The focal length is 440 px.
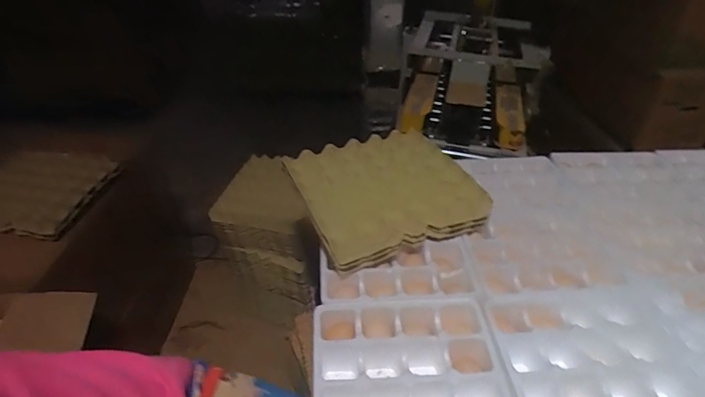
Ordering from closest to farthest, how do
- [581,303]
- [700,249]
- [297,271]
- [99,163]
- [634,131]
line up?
[581,303] → [700,249] → [99,163] → [297,271] → [634,131]

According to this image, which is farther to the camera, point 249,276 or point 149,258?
point 249,276

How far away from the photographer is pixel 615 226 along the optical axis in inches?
31.22

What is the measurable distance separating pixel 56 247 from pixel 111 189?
0.582ft

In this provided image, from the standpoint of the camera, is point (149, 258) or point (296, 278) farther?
point (296, 278)

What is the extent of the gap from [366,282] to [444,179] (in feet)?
0.754

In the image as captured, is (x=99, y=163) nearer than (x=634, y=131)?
Yes

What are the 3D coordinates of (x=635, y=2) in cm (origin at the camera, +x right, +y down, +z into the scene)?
(98.5, -67.9, 151.5)

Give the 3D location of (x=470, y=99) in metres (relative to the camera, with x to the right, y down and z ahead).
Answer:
(0.384, -0.321, 1.417)

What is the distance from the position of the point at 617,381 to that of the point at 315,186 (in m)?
0.524

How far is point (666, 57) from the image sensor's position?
4.802ft

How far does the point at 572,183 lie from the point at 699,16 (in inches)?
38.53

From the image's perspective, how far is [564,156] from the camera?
97.3 cm

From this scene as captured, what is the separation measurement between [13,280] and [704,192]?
1530 mm

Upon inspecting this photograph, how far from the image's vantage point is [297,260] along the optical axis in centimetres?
124.3

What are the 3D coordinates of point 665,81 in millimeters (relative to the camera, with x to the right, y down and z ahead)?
(1083, -405, 1510)

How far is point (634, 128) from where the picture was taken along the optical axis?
1.584 m

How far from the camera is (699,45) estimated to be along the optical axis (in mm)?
1443

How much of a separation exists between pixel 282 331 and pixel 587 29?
1.576 m

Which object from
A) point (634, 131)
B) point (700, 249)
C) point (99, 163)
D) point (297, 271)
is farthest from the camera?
point (634, 131)

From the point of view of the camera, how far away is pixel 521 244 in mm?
753

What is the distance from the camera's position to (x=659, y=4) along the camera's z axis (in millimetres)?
1451

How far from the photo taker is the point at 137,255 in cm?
112.4
